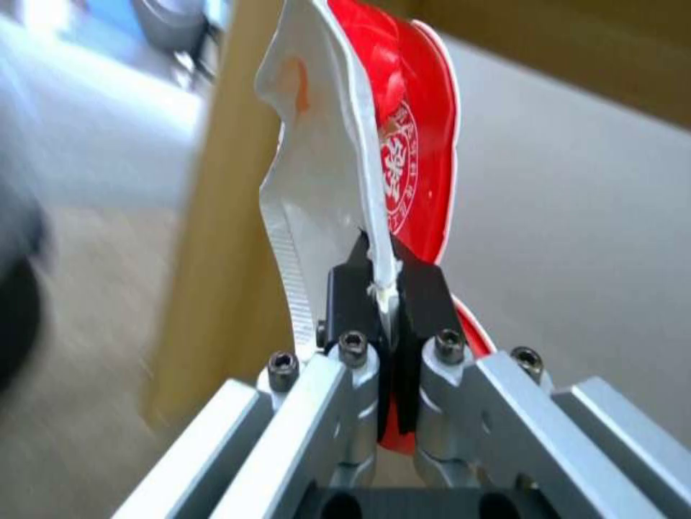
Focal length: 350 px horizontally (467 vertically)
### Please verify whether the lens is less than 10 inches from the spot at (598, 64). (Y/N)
N

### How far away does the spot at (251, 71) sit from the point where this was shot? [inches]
17.4 inches

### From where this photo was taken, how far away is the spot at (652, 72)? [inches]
16.6 inches

